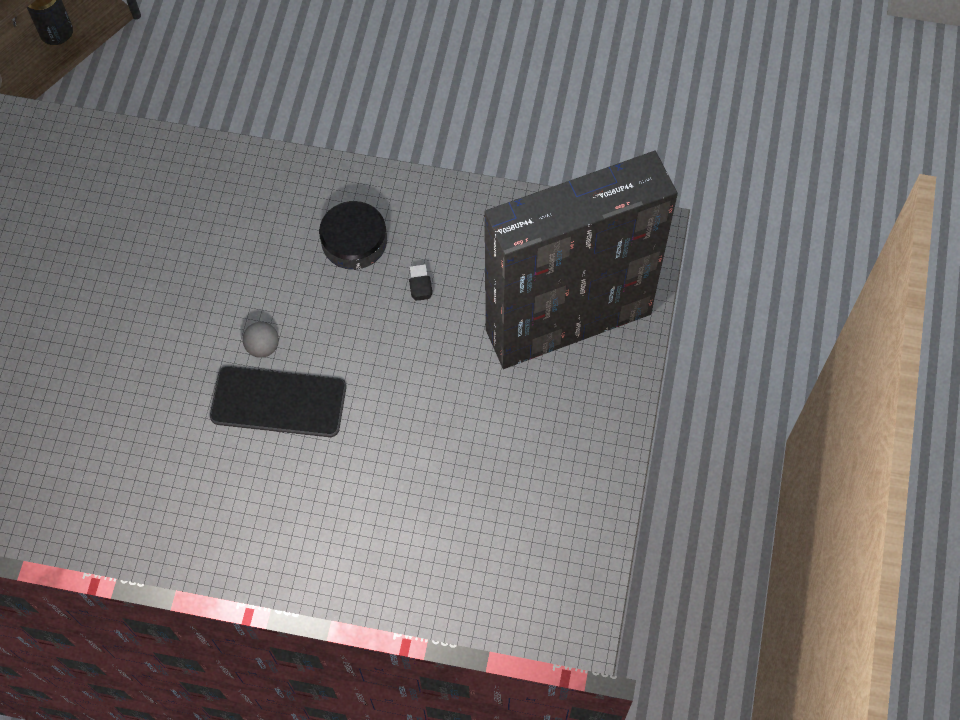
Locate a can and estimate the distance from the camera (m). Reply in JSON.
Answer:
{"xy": [353, 235], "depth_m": 1.937}

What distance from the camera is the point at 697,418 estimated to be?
2.68m

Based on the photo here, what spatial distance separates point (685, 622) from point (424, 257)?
90.3 centimetres

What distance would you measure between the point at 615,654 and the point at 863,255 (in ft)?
4.25

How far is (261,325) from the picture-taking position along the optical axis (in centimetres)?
188.0

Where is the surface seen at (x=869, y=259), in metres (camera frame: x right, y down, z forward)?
(0.713, -0.184, 2.801)

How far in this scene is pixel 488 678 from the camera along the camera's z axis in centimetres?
147.9

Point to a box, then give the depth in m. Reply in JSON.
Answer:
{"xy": [576, 258], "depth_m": 1.694}

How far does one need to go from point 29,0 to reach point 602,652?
1.70 m

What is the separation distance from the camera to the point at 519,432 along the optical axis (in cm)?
186.6

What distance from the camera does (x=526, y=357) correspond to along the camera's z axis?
1893 mm

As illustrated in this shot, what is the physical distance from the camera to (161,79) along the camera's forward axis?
9.746ft

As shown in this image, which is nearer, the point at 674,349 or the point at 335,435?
the point at 335,435

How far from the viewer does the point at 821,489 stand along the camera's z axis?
2159mm

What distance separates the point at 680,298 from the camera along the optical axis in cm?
277.2

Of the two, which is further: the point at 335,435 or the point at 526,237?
the point at 335,435

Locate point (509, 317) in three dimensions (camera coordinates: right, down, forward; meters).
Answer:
(0.034, -0.049, 1.766)

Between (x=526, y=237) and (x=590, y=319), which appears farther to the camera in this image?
(x=590, y=319)

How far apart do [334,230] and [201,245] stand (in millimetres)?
178
